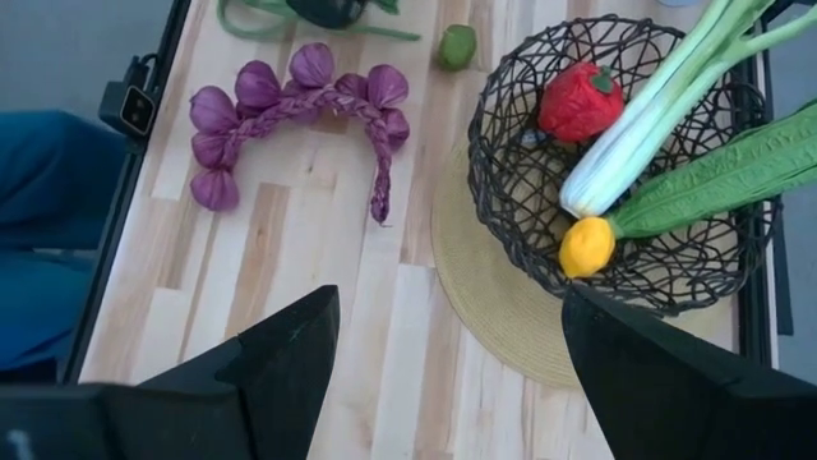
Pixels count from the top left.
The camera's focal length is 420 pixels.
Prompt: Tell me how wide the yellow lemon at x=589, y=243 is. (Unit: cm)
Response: To fit around the yellow lemon at x=589, y=243, the fingers should spread 5.3 cm.

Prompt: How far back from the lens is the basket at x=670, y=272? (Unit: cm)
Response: From the lens, the basket at x=670, y=272 is about 44.7 cm away.

